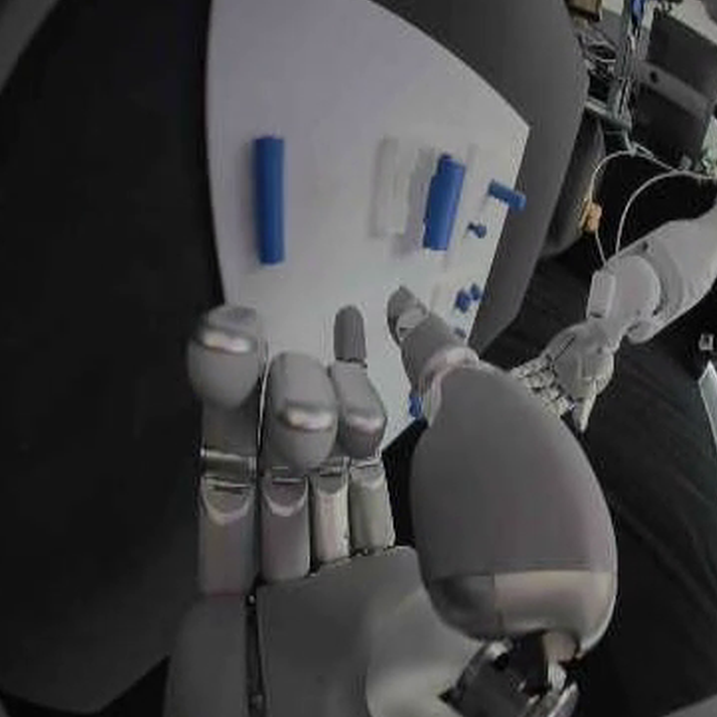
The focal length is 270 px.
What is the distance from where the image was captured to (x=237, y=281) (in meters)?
0.141

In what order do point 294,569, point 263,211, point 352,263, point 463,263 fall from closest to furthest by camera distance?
point 294,569 < point 263,211 < point 352,263 < point 463,263

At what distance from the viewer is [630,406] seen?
1063 millimetres

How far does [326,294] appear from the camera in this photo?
7.30 inches

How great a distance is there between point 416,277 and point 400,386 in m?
0.123

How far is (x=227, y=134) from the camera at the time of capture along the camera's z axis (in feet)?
0.339

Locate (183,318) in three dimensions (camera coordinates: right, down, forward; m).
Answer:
(-0.096, -0.019, 0.131)

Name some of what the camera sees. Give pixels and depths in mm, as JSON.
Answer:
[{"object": "bar", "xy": [269, 201], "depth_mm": 117}]

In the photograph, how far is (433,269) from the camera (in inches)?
10.53

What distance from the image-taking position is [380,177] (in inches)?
6.79

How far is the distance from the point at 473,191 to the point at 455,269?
77 millimetres

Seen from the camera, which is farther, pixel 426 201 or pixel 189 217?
pixel 426 201

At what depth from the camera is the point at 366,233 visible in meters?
0.185

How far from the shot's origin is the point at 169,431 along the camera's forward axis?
0.146m

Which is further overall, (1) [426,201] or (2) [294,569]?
(1) [426,201]

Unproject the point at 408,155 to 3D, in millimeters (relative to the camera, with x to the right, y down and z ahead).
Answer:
(33, -121, 178)

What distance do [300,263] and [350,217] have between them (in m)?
0.041

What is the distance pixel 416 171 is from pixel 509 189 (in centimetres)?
13.6
